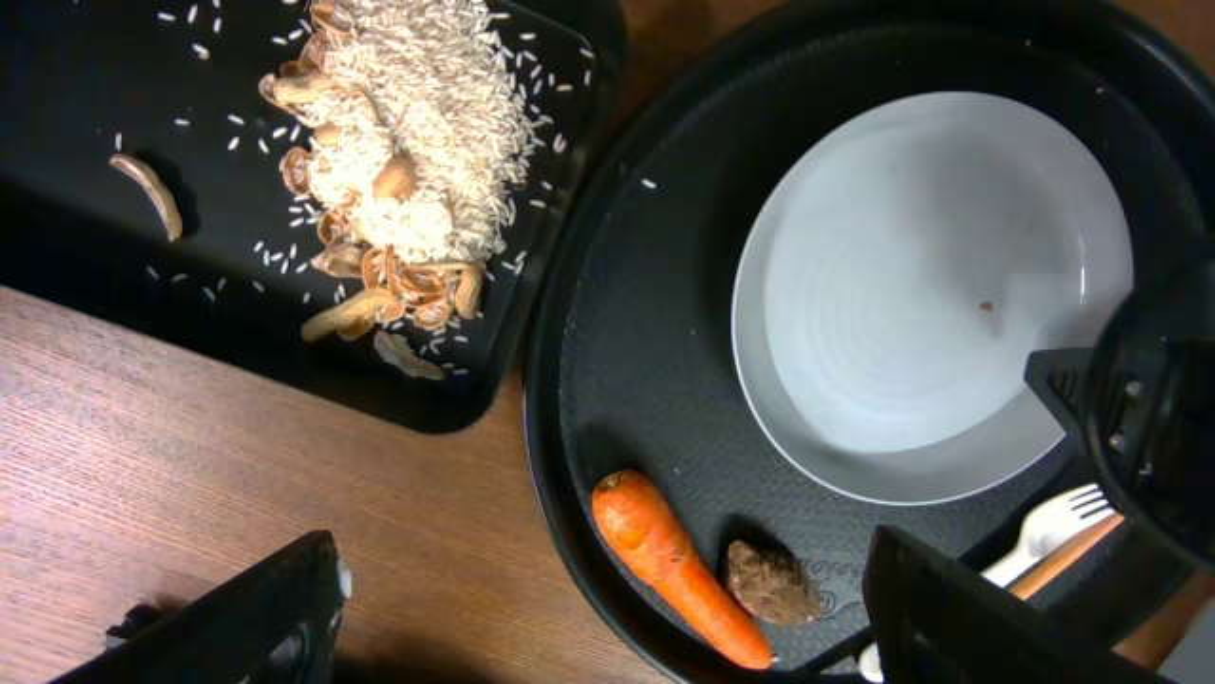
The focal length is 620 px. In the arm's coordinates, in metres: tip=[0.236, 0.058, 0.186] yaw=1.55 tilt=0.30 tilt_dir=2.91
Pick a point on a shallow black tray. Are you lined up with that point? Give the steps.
Shallow black tray: at (107, 75)
Spot straight below the gripper: (581, 348)
Gap right in the picture ≈ -0.195 m
Gap up in the picture ≈ 0.115 m
Picture right, in the arm's axes = (cos(yaw), sin(yaw)) = (cos(1.55), sin(1.55)) = (0.021, 1.000)
Picture up, in the arm's axes = (-sin(yaw), cos(yaw)) = (-1.000, 0.021)
Move = gap right × picture right + gap up × picture up = -0.195 × (0.021, 1.000) + 0.115 × (-1.000, 0.021) = (-0.119, -0.193) m
New position = tip + move = (0.236, 0.058) + (-0.119, -0.193) = (0.117, -0.135) m
Length of the move = √((-0.119)² + (-0.193)²) = 0.227 m
Lined up (within 0.02 m)? 0.227 ≥ 0.02, so no
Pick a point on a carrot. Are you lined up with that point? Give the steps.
Carrot: at (642, 532)
Spot straight below the gripper: (581, 348)
Gap right in the picture ≈ 0.027 m
Gap up in the picture ≈ -0.078 m
Picture right, in the arm's axes = (cos(yaw), sin(yaw)) = (cos(1.55), sin(1.55)) = (0.021, 1.000)
Picture up, in the arm's axes = (-sin(yaw), cos(yaw)) = (-1.000, 0.021)
Move = gap right × picture right + gap up × picture up = 0.027 × (0.021, 1.000) + (-0.078) × (-1.000, 0.021) = (0.079, 0.025) m
New position = tip + move = (0.236, 0.058) + (0.079, 0.025) = (0.315, 0.083) m
Length of the move = √(0.079² + 0.025²) = 0.083 m
Lined up (within 0.02 m)? 0.083 ≥ 0.02, so no
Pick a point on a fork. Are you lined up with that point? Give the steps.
Fork: at (1077, 510)
Spot straight below the gripper: (581, 348)
Gap right in the picture ≈ 0.259 m
Gap up in the picture ≈ -0.088 m
Picture right, in the arm's axes = (cos(yaw), sin(yaw)) = (cos(1.55), sin(1.55)) = (0.021, 1.000)
Picture up, in the arm's axes = (-sin(yaw), cos(yaw)) = (-1.000, 0.021)
Move = gap right × picture right + gap up × picture up = 0.259 × (0.021, 1.000) + (-0.088) × (-1.000, 0.021) = (0.093, 0.257) m
New position = tip + move = (0.236, 0.058) + (0.093, 0.257) = (0.329, 0.315) m
Length of the move = √(0.093² + 0.257²) = 0.273 m
Lined up (within 0.02 m)? 0.273 ≥ 0.02, so no
